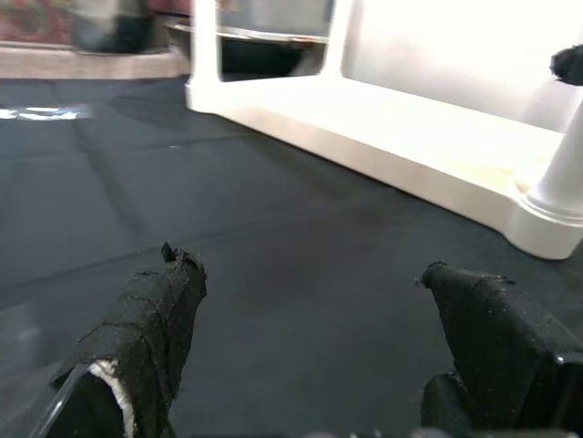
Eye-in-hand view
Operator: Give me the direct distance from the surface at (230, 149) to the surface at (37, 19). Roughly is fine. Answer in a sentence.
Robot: The distance is about 74 cm.
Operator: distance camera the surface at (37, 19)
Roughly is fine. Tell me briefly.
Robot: Depth: 81 cm.
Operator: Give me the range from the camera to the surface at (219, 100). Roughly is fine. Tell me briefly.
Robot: Estimated at 52 cm.
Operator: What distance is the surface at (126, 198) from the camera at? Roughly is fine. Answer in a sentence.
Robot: I'd estimate 29 cm.
